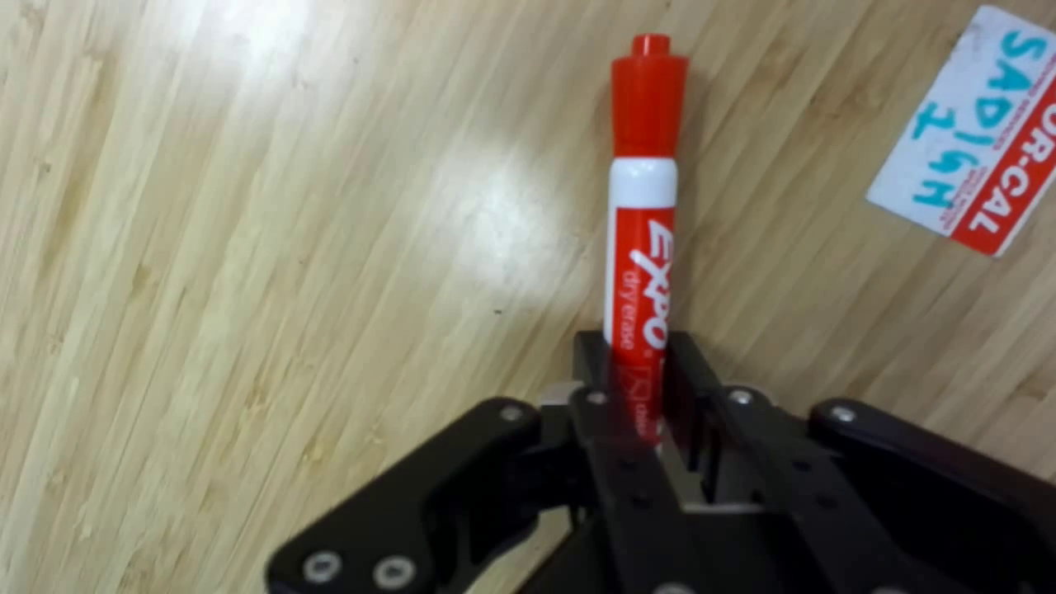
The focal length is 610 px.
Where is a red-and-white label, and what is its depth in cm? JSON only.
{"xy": [643, 223], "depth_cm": 14.4}
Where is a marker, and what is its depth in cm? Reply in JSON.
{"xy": [647, 71], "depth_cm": 13.5}
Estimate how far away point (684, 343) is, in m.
0.158
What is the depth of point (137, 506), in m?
0.205
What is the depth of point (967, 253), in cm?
15.6
